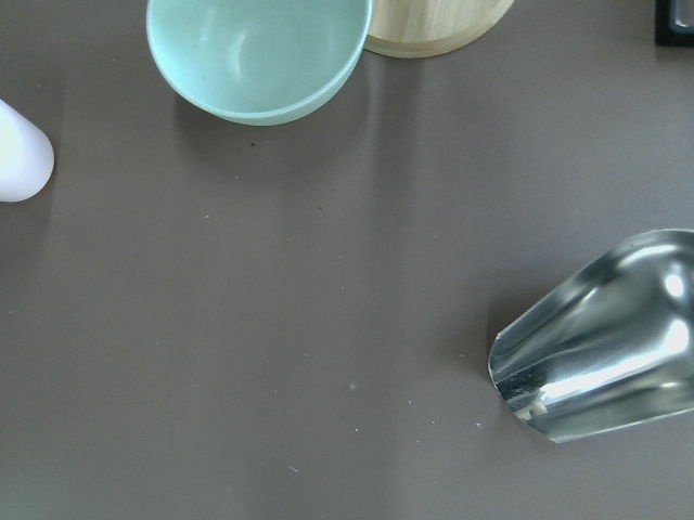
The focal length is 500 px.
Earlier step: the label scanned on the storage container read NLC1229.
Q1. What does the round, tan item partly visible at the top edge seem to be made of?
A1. It seems to be made of wood.

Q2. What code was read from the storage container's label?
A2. NLC1229

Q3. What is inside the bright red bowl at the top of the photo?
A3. The bowl is pale mint green rather than red, and it looks empty.

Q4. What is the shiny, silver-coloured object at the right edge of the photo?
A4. It is a scoop.

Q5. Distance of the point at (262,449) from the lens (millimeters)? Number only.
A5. 325

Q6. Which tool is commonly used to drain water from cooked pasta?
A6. A colander

